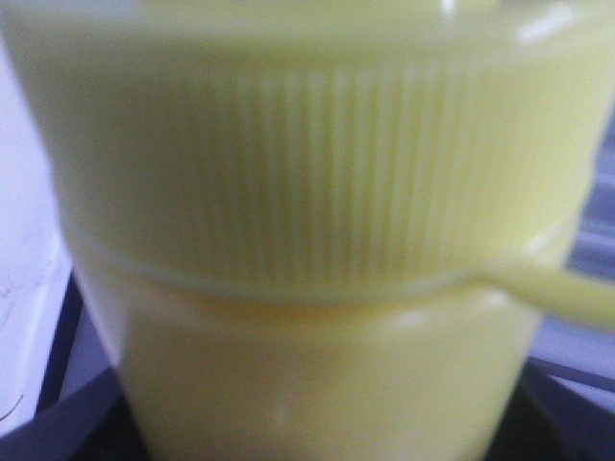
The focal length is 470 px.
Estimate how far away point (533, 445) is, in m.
0.059
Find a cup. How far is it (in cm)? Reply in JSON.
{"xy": [321, 199], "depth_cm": 6.2}
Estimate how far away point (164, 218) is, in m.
0.067
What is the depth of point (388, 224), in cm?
6.6
